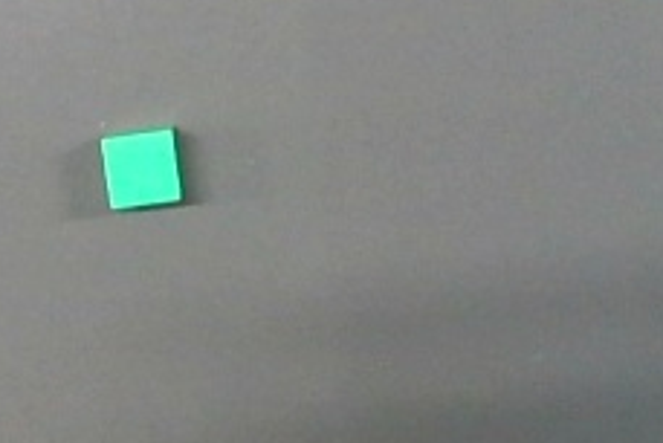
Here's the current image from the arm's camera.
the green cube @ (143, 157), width My estimate is 3.8 cm.
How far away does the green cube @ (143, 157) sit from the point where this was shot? I'd estimate 56.7 cm.
